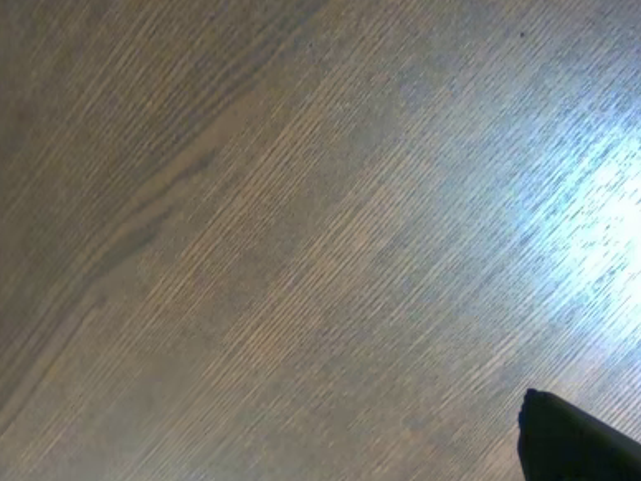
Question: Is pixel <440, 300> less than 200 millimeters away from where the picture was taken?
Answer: no

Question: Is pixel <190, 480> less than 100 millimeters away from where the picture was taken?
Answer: no

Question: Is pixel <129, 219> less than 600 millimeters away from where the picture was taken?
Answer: yes

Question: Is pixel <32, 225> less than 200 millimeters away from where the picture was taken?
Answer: no

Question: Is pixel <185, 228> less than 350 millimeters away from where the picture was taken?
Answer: yes

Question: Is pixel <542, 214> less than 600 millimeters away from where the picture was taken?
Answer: yes

